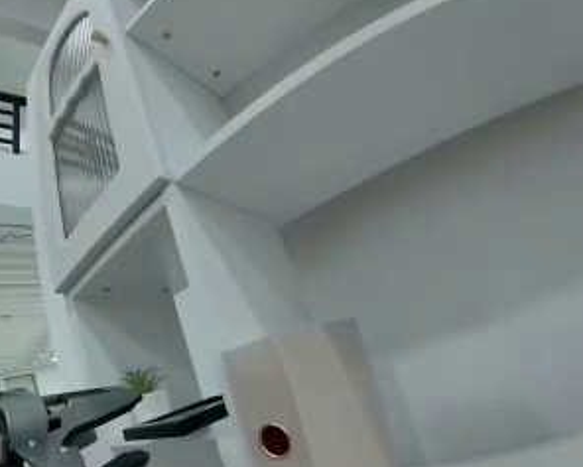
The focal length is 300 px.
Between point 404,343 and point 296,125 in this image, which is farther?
point 404,343

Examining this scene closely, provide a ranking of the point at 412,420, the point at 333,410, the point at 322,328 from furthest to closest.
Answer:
1. the point at 412,420
2. the point at 322,328
3. the point at 333,410

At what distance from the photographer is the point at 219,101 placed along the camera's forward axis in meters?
0.594

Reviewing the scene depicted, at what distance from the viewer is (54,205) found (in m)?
0.421

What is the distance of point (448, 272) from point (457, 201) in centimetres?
10.7

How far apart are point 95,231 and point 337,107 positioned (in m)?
0.315

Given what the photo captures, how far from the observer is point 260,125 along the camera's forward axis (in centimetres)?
28.7

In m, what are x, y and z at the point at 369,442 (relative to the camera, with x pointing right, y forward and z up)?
(0.100, 0.281, -0.221)

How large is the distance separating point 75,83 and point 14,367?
5.432 metres

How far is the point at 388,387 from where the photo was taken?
0.439 meters

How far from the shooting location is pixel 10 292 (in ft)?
7.246

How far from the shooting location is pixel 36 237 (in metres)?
1.353

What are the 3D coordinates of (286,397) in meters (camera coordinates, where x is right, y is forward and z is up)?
(0.001, 0.196, -0.117)

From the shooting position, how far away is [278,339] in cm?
21.1

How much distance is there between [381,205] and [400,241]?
65mm

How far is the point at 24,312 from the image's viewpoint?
101.77 inches

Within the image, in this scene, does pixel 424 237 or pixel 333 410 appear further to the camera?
pixel 424 237

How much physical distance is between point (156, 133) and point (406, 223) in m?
0.375

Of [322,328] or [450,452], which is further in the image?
[450,452]

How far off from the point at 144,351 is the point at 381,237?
444mm

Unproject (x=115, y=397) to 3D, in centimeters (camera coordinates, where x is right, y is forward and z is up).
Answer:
(-15.0, 19.7, -13.5)

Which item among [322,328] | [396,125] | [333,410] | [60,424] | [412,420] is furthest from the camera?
[412,420]

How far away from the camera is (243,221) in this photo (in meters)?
0.399
